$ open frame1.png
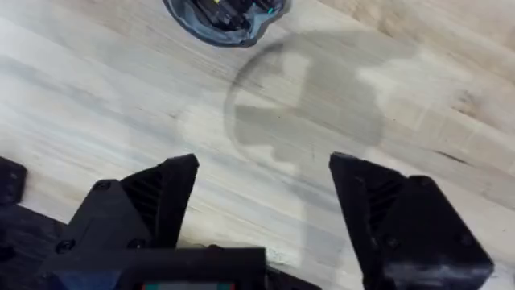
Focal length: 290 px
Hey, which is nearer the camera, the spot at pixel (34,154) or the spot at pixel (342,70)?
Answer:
spot at pixel (342,70)
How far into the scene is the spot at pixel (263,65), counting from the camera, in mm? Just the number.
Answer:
382
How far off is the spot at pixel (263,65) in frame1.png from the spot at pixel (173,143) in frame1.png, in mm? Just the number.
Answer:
168
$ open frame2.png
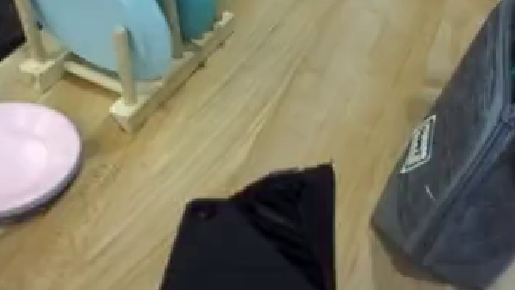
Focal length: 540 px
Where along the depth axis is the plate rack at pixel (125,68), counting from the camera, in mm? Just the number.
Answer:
328
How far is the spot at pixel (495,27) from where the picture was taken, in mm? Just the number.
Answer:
288
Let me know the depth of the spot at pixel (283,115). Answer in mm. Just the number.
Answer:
370
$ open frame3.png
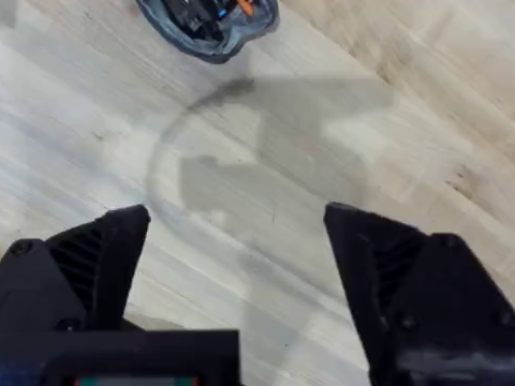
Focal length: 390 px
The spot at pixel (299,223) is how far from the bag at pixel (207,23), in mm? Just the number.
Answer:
225
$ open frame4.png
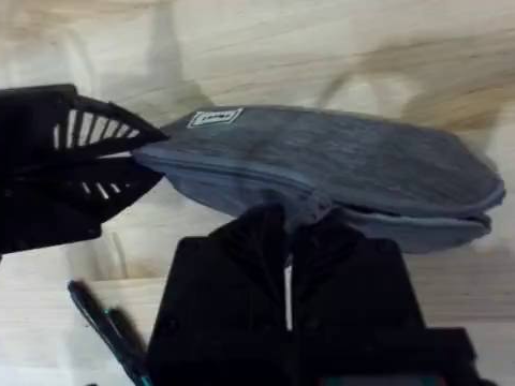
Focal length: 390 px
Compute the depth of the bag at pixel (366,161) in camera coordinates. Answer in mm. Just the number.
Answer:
211
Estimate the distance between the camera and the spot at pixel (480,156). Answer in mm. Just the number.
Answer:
255
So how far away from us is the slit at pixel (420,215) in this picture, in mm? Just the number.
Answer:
189
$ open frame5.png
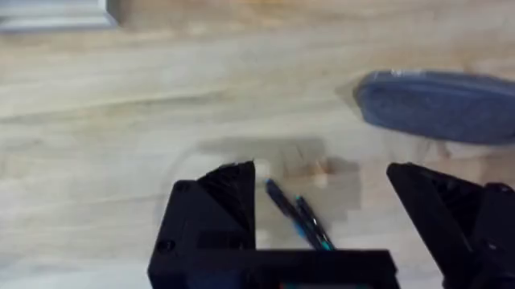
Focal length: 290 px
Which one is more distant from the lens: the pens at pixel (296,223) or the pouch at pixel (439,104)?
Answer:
pens
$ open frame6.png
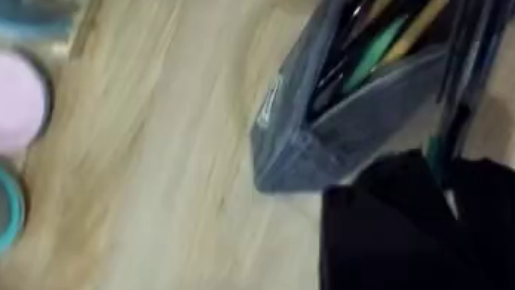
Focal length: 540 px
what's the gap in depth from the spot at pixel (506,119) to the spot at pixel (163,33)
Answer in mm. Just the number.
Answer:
60
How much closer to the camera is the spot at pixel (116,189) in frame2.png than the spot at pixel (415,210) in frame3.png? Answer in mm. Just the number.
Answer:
119
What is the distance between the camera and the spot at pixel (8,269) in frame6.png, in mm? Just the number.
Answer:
495
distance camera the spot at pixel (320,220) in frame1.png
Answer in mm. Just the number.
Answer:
444
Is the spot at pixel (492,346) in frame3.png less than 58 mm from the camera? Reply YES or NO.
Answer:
NO
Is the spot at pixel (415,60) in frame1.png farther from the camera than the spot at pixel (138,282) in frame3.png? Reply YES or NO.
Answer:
NO
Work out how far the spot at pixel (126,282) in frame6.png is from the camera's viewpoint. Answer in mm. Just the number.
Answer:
466
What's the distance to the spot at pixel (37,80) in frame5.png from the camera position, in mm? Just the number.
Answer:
422
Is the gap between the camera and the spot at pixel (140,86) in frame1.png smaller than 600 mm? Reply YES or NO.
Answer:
YES
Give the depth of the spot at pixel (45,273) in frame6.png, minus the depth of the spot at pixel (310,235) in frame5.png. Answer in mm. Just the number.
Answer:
91
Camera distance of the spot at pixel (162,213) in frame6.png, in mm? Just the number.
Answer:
451
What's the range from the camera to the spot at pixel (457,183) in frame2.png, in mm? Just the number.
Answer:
251
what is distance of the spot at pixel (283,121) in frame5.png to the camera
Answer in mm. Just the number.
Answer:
416
